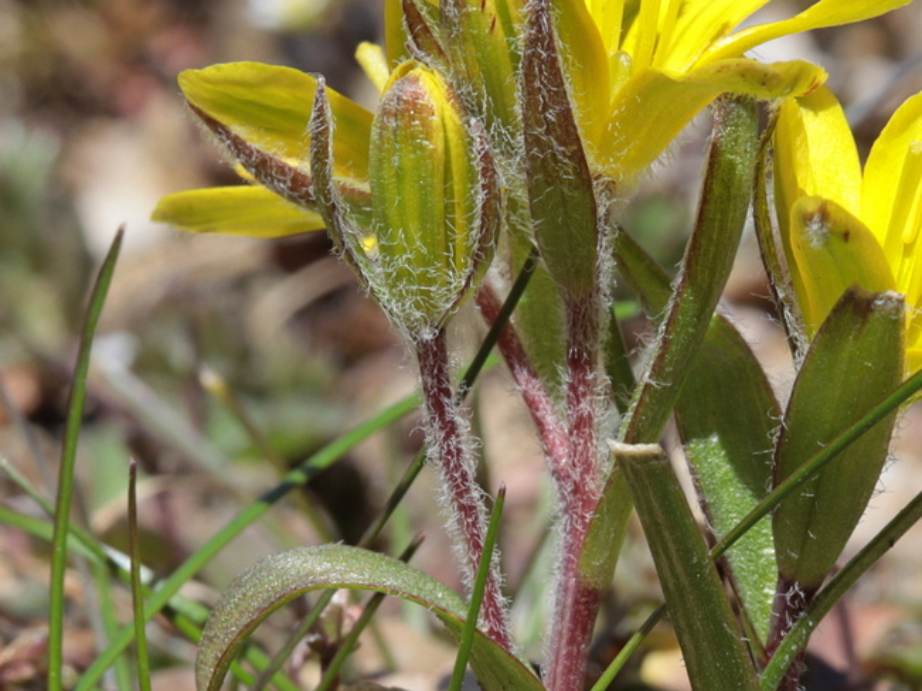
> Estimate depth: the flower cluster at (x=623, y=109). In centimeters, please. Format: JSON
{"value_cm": 11.7}
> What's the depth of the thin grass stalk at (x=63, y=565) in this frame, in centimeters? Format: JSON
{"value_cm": 13.0}
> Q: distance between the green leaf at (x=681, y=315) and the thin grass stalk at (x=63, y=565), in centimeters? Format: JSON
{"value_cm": 3.9}
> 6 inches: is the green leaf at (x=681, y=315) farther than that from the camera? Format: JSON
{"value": false}
